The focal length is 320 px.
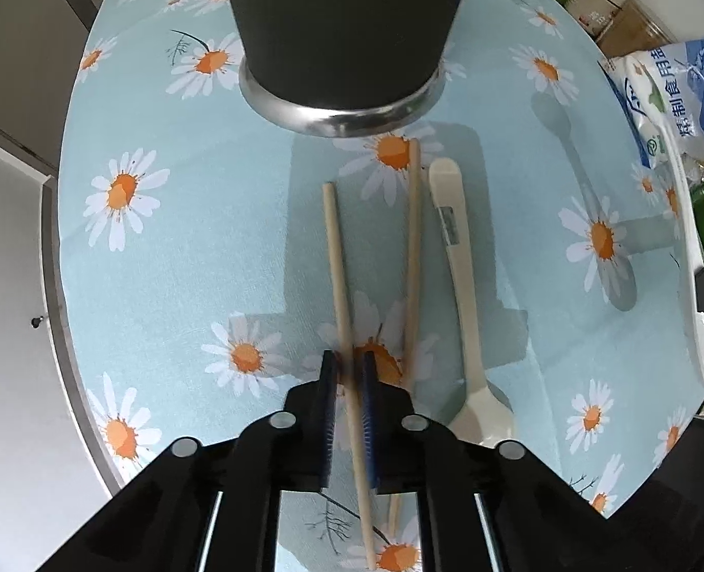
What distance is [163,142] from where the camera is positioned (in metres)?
0.139

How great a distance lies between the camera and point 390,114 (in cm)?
13.9

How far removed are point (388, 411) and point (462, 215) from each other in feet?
0.309

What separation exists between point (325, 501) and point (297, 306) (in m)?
0.092

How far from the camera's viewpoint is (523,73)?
0.513 feet

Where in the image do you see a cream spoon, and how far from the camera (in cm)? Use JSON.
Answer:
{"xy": [461, 274], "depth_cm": 13.2}

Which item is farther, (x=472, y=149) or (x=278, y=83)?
(x=472, y=149)

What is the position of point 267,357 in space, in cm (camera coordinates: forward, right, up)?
(12.9, -3.6, -3.0)

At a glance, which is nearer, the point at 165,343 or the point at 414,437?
the point at 414,437

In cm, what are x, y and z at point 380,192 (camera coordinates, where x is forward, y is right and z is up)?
(14.0, 1.3, 4.2)

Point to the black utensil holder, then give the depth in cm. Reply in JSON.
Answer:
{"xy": [343, 18], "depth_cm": 7.9}

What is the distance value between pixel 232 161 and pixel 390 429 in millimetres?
135

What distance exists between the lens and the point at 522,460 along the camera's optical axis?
0.061m

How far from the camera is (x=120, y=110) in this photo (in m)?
0.142

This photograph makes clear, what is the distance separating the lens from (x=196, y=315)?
0.129m

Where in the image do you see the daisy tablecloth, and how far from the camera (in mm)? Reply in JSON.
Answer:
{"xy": [155, 268], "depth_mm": 131}

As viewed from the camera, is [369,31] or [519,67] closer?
[369,31]

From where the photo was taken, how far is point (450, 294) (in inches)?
5.32

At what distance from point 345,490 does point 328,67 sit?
18.2 cm

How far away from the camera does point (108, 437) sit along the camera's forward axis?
0.387 feet
